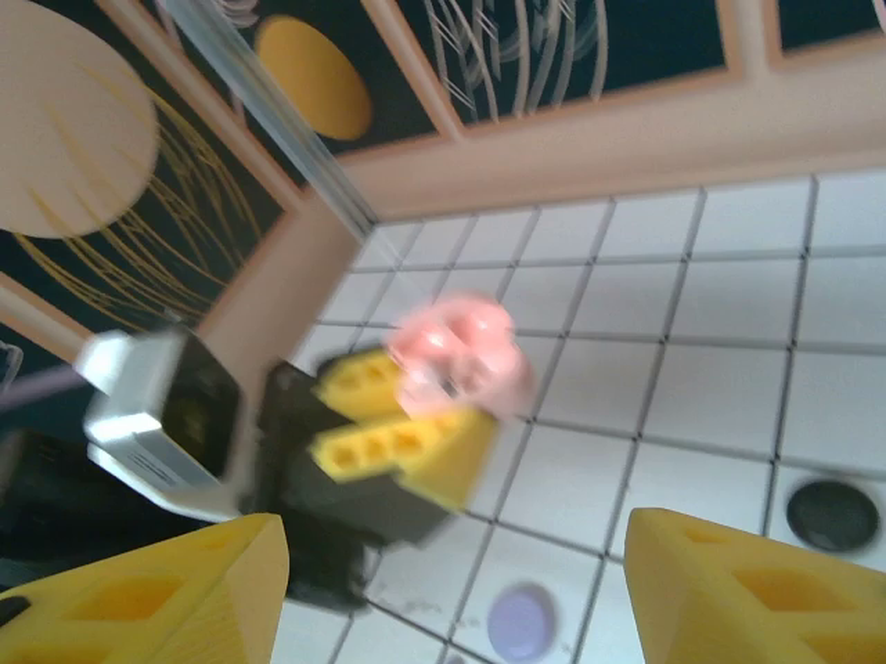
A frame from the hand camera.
The gripper is, relative to the black case near (x=831, y=513) in this image, on the left.
Carrying the black case near (x=831, y=513) to the purple case near (x=522, y=620) means a horizontal move to the left in the frame.
For the purple case near (x=522, y=620) versus the black case near (x=831, y=513) in the camera frame, the vertical direction is down.
If the pink case near (x=460, y=353) were picked up and set down at the black case near (x=831, y=513), it would have traveled across the image to the right.
For the black case near (x=831, y=513) versus the pink case near (x=460, y=353) in the camera frame, the vertical direction is down.
the pink case near (x=460, y=353) is the destination; in depth from the camera, the purple case near (x=522, y=620) goes closer
